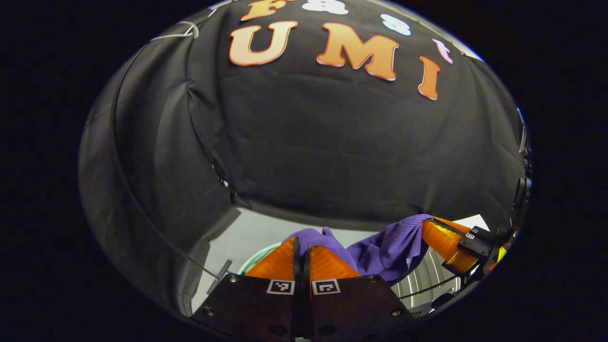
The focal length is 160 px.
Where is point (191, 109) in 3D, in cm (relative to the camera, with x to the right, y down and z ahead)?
(-60.8, -39.3, 58.6)

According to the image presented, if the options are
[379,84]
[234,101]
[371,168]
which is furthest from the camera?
[371,168]

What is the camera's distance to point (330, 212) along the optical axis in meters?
0.96

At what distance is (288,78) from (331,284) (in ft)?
2.32

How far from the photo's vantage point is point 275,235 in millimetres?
823

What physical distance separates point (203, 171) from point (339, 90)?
2.803ft

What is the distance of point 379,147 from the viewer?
0.66 meters

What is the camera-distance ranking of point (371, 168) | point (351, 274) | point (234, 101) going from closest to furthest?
point (351, 274), point (234, 101), point (371, 168)

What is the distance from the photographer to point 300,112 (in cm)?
61.9

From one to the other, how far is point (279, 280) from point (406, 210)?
109.9cm

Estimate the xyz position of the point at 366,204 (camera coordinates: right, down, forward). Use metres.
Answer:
(0.395, 0.218, 0.879)

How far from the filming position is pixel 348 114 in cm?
59.7

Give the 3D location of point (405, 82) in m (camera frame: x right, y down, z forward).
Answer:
(0.457, -0.463, 0.443)

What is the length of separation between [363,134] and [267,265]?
689mm

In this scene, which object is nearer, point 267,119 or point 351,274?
point 351,274

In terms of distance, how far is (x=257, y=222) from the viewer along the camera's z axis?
0.89 m

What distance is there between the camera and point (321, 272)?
80 mm

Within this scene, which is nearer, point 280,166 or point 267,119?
point 267,119

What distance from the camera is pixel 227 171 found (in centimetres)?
87.3

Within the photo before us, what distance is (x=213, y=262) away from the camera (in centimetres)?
56.4

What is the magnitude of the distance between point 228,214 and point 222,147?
0.49m

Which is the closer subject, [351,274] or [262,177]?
[351,274]

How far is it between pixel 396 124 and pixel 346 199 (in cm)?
55.5
